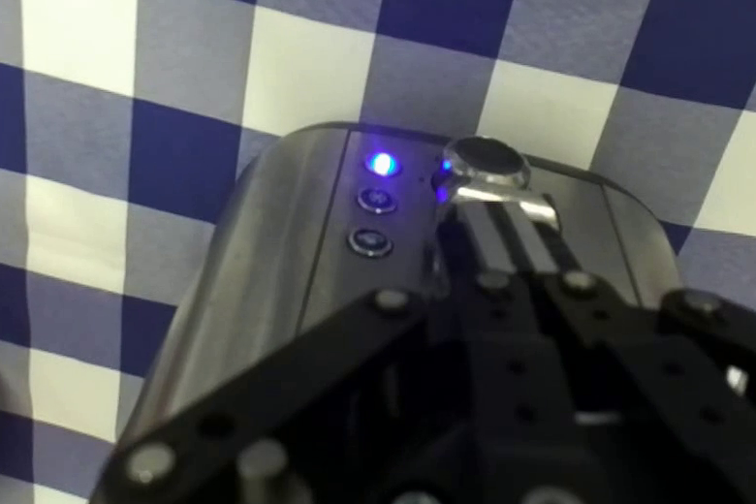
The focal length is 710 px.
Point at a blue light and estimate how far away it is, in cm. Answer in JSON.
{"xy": [382, 164], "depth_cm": 20.7}
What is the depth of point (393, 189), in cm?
19.8
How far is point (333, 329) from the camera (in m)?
0.113
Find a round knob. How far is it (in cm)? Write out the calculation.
Position in the image: (481, 159)
Endpoints: (443, 157), (528, 164)
Size in the image = √((528 - 443)² + (164 - 157)²) = 85 px
True size ≈ 2.3 cm
Depth = focal length · true size / size in the image = 710 · 2.3 / 85 = 19.2 cm
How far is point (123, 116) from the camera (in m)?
0.259
